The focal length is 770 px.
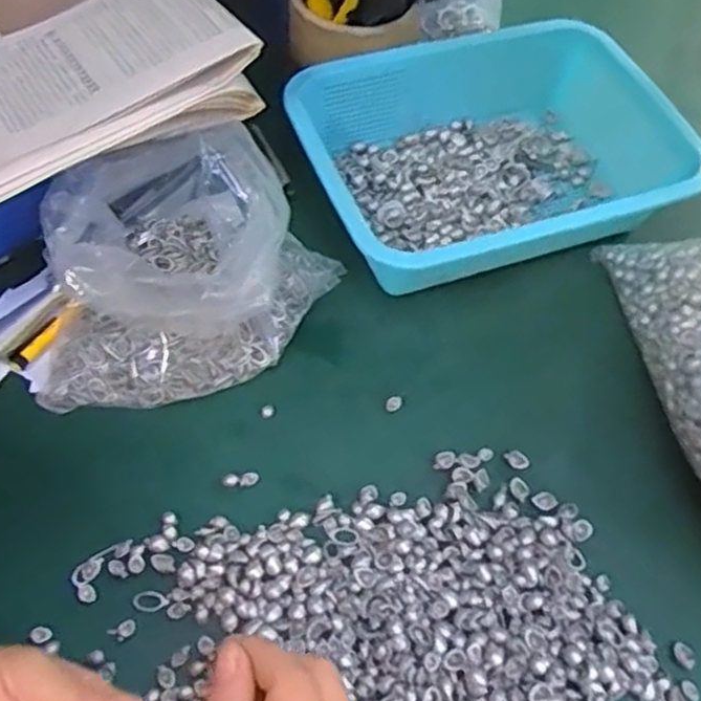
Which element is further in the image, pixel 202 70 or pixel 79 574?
pixel 202 70

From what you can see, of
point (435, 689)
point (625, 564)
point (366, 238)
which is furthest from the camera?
point (366, 238)

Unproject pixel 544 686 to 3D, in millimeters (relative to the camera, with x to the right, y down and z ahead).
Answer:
(99, 172, 400)

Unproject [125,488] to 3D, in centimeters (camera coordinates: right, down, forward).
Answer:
(-13.1, 8.1, 45.5)

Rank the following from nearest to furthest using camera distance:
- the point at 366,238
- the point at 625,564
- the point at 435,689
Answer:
the point at 435,689 → the point at 625,564 → the point at 366,238

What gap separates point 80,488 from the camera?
17.92 inches

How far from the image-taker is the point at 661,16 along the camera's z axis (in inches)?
30.22

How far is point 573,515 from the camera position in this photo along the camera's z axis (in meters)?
0.459

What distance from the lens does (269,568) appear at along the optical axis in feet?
1.406

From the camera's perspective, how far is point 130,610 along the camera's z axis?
414mm

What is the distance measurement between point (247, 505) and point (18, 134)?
0.256 meters

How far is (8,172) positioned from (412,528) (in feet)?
1.002

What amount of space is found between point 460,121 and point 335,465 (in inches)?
12.74

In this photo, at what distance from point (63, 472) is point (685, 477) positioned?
0.381 metres

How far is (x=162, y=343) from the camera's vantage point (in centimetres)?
48.5

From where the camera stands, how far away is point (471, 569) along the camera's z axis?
0.436 metres

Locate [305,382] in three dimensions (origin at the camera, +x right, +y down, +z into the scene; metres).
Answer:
(-0.029, 0.021, 0.503)

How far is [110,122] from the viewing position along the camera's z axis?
1.513ft

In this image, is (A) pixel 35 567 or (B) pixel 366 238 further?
(B) pixel 366 238

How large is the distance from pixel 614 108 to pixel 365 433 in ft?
1.113

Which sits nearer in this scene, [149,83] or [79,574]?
[79,574]

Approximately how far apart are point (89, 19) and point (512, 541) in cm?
44.0

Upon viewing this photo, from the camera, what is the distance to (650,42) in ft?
2.499
